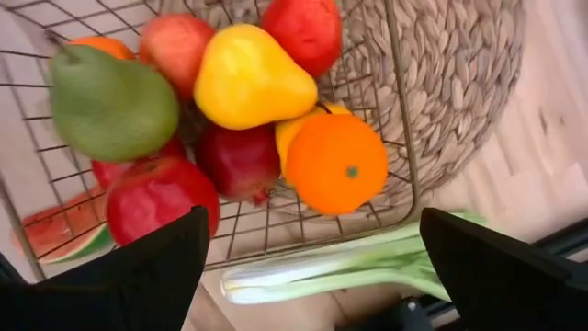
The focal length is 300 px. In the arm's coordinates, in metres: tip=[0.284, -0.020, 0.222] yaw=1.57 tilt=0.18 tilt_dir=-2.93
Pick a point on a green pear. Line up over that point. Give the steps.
Green pear: at (111, 102)
Spot straight below the gripper: (314, 169)
Error right in the picture ~ -0.127 m
Error up in the picture ~ 0.044 m
Picture right, in the arm's axes = (cos(yaw), sin(yaw)) = (cos(1.57), sin(1.57)) = (0.001, 1.000)
Picture up, in the arm's axes = (-sin(yaw), cos(yaw)) = (-1.000, 0.001)
Move = error right * picture right + error up * picture up = -0.127 * (0.001, 1.000) + 0.044 * (-1.000, 0.001) = (-0.044, -0.127) m
Target = tip + move = (0.284, -0.020) + (-0.044, -0.127) = (0.240, -0.147) m
Distance to move = sqrt((-0.044)**2 + (-0.127)**2) = 0.134 m
Lined up before moving (within 0.02 m)? 0.134 >= 0.02, so no
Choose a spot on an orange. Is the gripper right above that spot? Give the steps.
Orange: at (335, 160)
Spot straight below the gripper: (314, 169)
Error right in the picture ~ 0.014 m
Error up in the picture ~ 0.006 m
Picture right, in the arm's axes = (cos(yaw), sin(yaw)) = (cos(1.57), sin(1.57)) = (0.001, 1.000)
Picture up, in the arm's axes = (-sin(yaw), cos(yaw)) = (-1.000, 0.001)
Move = error right * picture right + error up * picture up = 0.014 * (0.001, 1.000) + 0.006 * (-1.000, 0.001) = (-0.006, 0.014) m
Target = tip + move = (0.284, -0.020) + (-0.006, 0.014) = (0.278, -0.006) m
Distance to move = sqrt((-0.006)**2 + 0.014**2) = 0.015 m
Lined up (within 0.02 m)? 0.015 < 0.02, so yes
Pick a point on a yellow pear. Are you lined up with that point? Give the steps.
Yellow pear: at (249, 77)
Spot straight below the gripper: (314, 169)
Error right in the picture ~ -0.044 m
Error up in the picture ~ 0.060 m
Picture right, in the arm's axes = (cos(yaw), sin(yaw)) = (cos(1.57), sin(1.57)) = (0.001, 1.000)
Picture up, in the arm's axes = (-sin(yaw), cos(yaw)) = (-1.000, 0.001)
Move = error right * picture right + error up * picture up = -0.044 * (0.001, 1.000) + 0.060 * (-1.000, 0.001) = (-0.060, -0.044) m
Target = tip + move = (0.284, -0.020) + (-0.060, -0.044) = (0.224, -0.064) m
Distance to move = sqrt((-0.060)**2 + (-0.044)**2) = 0.074 m
Lined up (within 0.02 m)? 0.074 >= 0.02, so no
